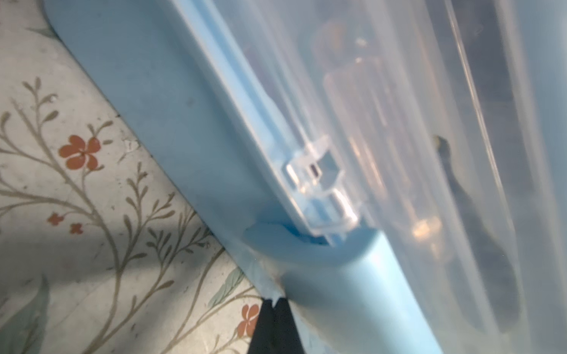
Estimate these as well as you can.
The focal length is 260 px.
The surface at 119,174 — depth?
10 centimeters
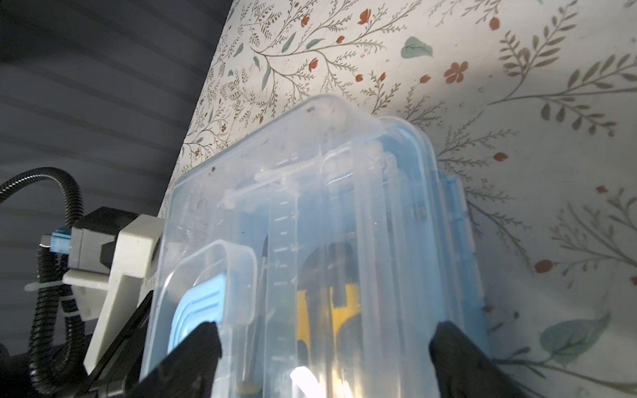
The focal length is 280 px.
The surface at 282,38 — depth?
38 centimeters
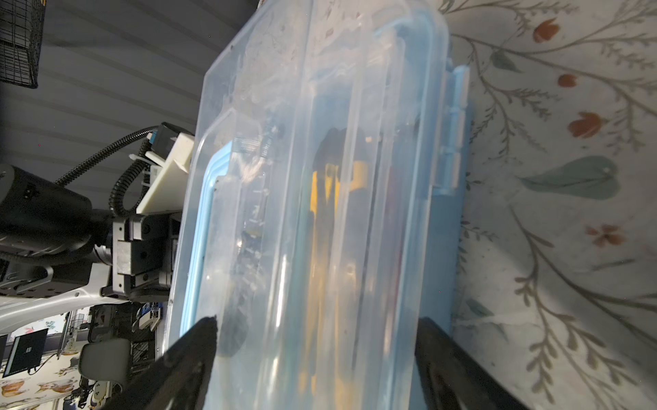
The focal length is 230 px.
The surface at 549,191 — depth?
12 centimeters
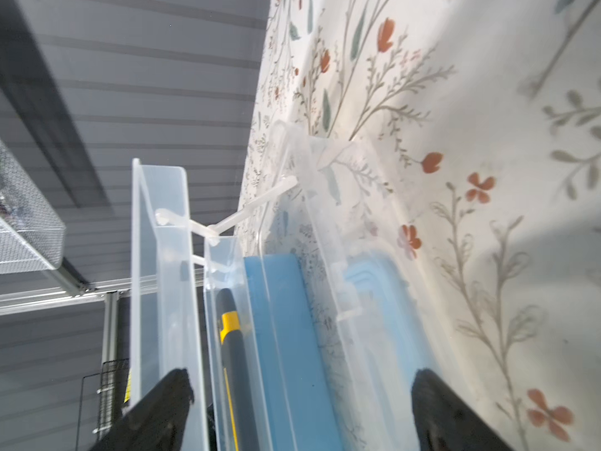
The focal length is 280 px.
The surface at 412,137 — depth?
14 centimeters
